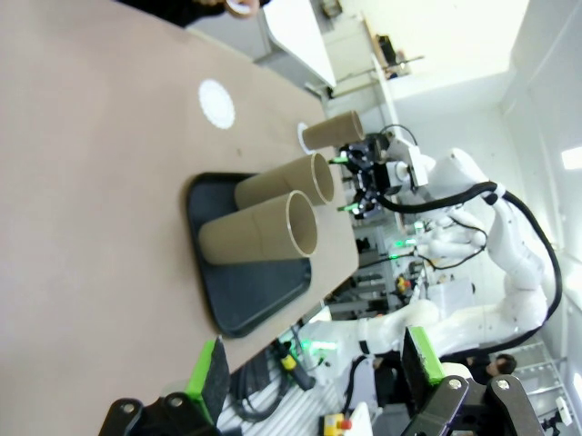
**Question:** What's the length of the vector from the cups located at (259,238) to pixel (213,200)?
**Answer:** 15.1 cm

**Question:** the depth at pixel (213,200)?
**Answer:** 51.8 cm

**Question:** How far away from the viewer does the cups located at (259,238) sit?
**Answer:** 40.6 cm

**Question:** If I'm looking through this camera, how far away is pixel (149,221)?
**Answer:** 39.9 cm

**Question:** What's the z-distance of pixel (406,68) from the camera?
**Answer:** 407.4 cm

